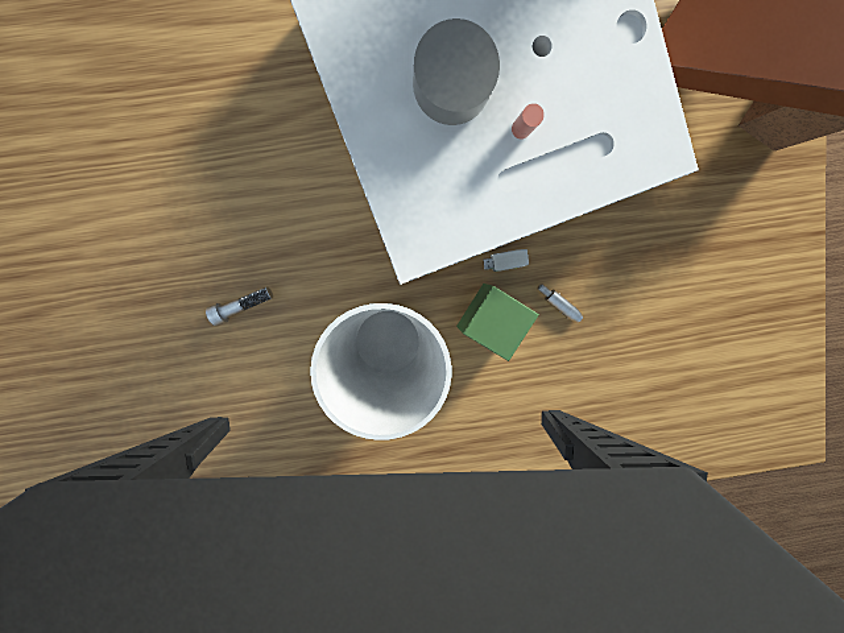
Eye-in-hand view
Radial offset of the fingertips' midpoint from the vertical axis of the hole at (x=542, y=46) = 0.199 m
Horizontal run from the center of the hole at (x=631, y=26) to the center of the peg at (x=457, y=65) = 0.110 m
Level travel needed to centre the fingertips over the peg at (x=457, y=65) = 0.161 m
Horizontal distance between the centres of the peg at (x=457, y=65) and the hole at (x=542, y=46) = 0.056 m
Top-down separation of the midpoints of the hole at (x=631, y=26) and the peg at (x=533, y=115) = 0.085 m
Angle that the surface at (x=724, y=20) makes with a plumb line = 53°
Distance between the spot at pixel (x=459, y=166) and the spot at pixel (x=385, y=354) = 0.147 m
